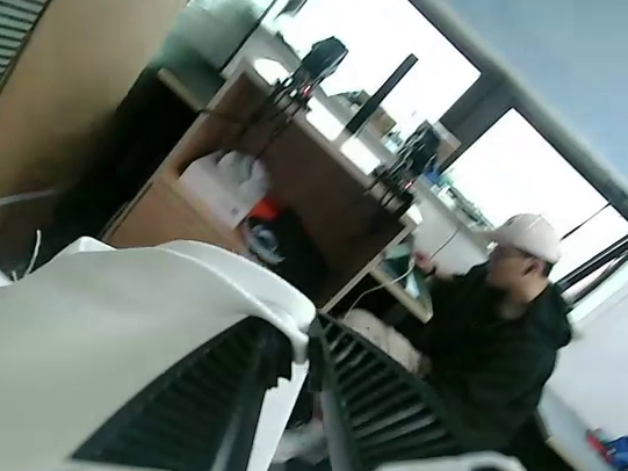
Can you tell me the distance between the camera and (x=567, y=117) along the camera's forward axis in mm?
2622

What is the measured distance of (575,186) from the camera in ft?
9.262

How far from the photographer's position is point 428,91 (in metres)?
2.791

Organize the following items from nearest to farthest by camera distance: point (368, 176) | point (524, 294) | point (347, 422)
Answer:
point (347, 422) < point (368, 176) < point (524, 294)

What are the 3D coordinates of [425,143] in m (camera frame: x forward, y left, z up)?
(1.427, -0.304, 0.252)

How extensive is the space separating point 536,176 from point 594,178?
28.6cm

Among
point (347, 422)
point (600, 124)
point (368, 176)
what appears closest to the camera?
point (347, 422)

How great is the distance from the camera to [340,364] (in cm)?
11.0

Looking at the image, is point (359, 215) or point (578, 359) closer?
point (359, 215)

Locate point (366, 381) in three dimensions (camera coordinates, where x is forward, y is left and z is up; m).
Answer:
(0.104, -0.010, -0.029)

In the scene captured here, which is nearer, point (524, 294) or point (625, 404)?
point (524, 294)

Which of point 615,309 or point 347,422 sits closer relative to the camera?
point 347,422

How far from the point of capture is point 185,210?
149.0 cm

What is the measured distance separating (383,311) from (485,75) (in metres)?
1.635

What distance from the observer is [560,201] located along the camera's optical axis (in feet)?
9.379

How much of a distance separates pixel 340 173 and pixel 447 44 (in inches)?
58.40

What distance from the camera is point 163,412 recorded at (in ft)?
0.307

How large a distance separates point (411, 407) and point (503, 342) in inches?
71.26

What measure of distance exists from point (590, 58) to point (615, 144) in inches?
17.46

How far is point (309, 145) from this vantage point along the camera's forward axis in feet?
5.241

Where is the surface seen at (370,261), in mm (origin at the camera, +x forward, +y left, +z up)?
(1467, -160, -74)

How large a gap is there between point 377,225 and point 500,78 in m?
1.577

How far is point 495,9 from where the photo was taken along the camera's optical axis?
8.427 feet
